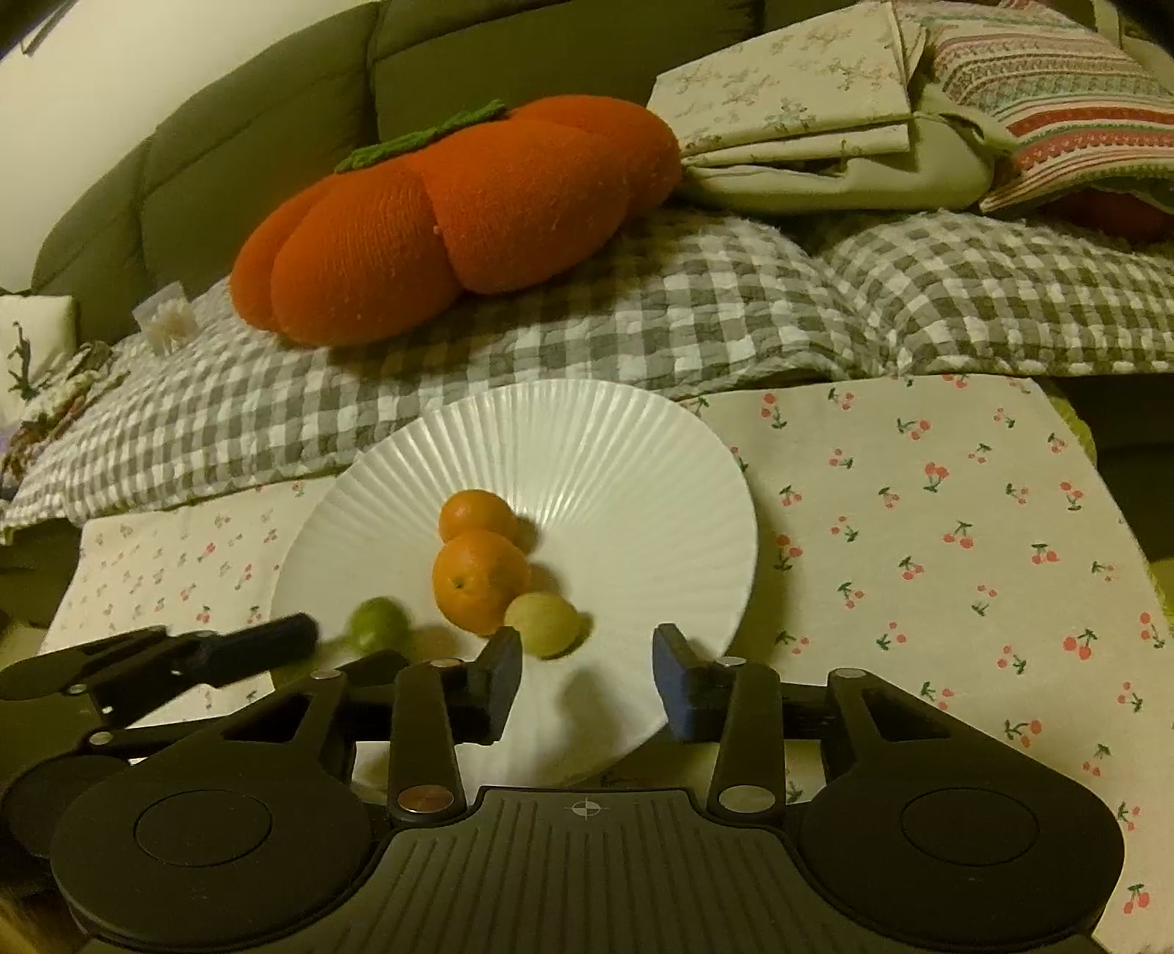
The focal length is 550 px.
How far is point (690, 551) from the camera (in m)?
0.21
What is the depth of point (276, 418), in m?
0.34
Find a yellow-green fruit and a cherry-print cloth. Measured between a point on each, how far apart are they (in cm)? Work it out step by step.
Yellow-green fruit: pixel (548, 624), depth: about 20.0 cm
Cherry-print cloth: pixel (943, 538), depth: about 20.6 cm
Offset across the image: about 17.5 cm
Depth offset = 20.6 - 20.0 = 0.6 cm
Total distance = sqrt(offset across the image^2 + depth offset^2) = sqrt(17.5^2 + 0.6^2) = 17.5 cm
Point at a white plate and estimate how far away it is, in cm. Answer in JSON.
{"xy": [637, 505], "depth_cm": 24.0}
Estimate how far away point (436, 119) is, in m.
0.63
